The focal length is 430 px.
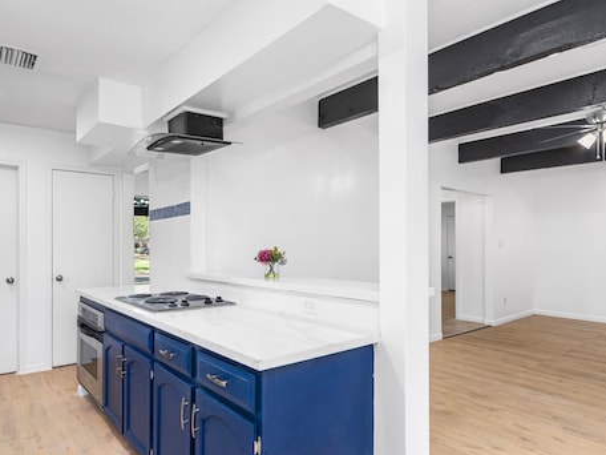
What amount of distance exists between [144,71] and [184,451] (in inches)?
94.2

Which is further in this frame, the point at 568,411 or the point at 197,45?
the point at 568,411

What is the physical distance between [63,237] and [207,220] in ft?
6.41

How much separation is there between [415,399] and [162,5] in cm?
220

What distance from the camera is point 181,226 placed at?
11.4 feet

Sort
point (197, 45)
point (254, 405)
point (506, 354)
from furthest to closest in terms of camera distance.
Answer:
point (506, 354)
point (197, 45)
point (254, 405)

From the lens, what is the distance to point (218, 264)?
3.36m

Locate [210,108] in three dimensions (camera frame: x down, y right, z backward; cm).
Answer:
(-77, -60, -274)

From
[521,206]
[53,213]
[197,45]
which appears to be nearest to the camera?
[197,45]

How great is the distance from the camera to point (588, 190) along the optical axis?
7302 millimetres

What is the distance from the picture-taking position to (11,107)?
3478 mm

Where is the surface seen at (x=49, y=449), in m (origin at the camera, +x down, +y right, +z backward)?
(1.39, -1.59, -2.50)

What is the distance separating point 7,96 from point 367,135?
3.42m

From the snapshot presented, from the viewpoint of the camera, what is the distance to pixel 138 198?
7041 millimetres

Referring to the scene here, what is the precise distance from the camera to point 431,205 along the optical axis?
593 centimetres

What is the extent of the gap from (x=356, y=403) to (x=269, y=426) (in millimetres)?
445

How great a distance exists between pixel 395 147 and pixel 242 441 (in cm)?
126

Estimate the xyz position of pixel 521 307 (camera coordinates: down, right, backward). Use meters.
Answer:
(1.36, 3.63, -7.49)

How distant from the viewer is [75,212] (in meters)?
4.31

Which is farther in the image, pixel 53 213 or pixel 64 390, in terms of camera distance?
pixel 53 213

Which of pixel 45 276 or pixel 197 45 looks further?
pixel 45 276

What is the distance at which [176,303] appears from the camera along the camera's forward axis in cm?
251

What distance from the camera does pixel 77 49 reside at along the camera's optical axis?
8.35 ft
